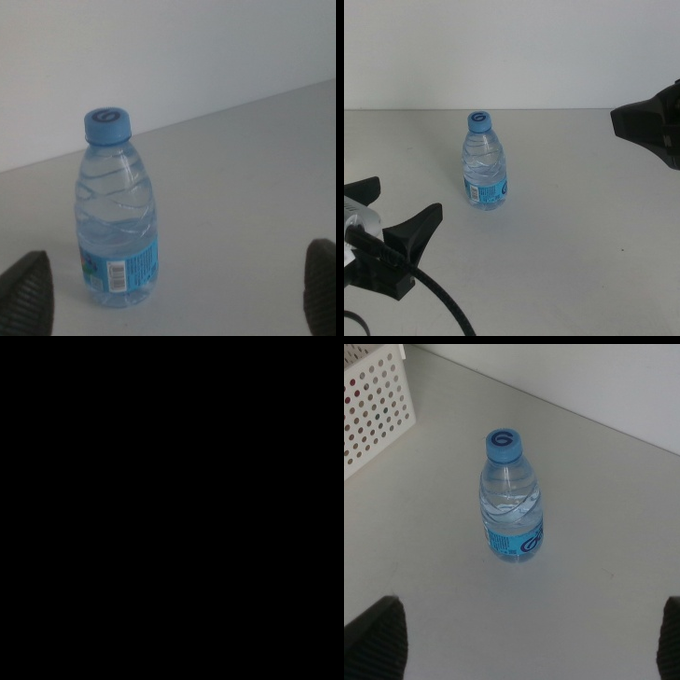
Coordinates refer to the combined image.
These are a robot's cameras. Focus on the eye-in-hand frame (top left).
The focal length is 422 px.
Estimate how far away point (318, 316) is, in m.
0.110
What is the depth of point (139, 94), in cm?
60.3
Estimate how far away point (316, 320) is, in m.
0.112
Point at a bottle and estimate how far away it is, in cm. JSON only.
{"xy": [115, 210], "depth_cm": 32.0}
